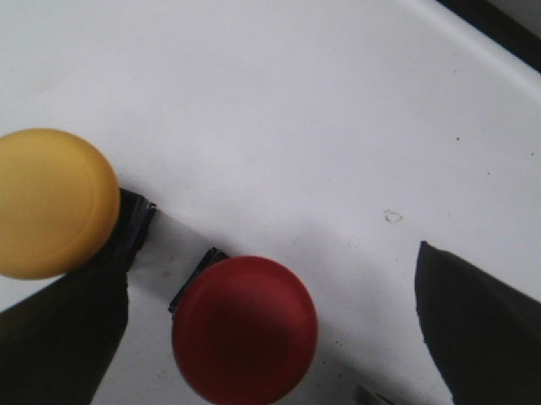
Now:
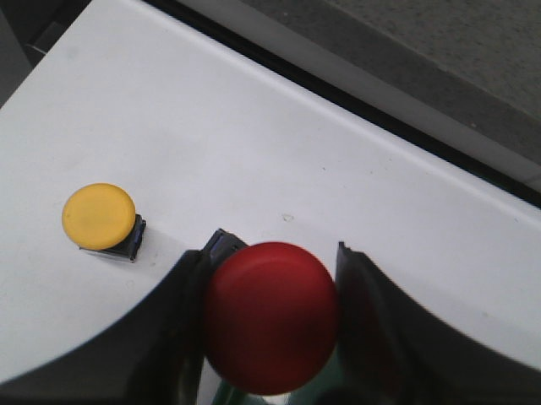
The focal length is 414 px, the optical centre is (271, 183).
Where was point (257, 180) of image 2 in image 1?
[348, 147]
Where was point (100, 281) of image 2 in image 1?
hidden
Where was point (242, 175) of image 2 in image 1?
[324, 137]
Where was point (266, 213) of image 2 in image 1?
[359, 206]
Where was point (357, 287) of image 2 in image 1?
on the gripper
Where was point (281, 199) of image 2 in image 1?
[384, 184]
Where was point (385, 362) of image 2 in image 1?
on the gripper
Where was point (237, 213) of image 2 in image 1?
[311, 200]
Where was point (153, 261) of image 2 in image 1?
[166, 271]
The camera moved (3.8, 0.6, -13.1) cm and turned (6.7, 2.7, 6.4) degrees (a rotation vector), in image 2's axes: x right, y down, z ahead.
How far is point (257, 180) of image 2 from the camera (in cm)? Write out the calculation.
In image 1: (348, 147)
Lens distortion: small
Without the rotation = (348, 147) rotated by (-6.7, -2.7, -6.4) degrees = (326, 188)
Parallax in x = 326 - 257 = 69 px
Pixels from centre = 326 - 271 = 55 px
Depth = (focal length * move right - pixels from centre * move ahead) / parallax = (414 * 3.8 - 55 * (-13.1)) / 69 = (1573.2 - (-720.5)) / 69 = 2293.7 / 69 = 33.2 cm
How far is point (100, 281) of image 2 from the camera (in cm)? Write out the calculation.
In image 1: hidden, so can't triangulate
Depth by eye ≈ 28.3 cm
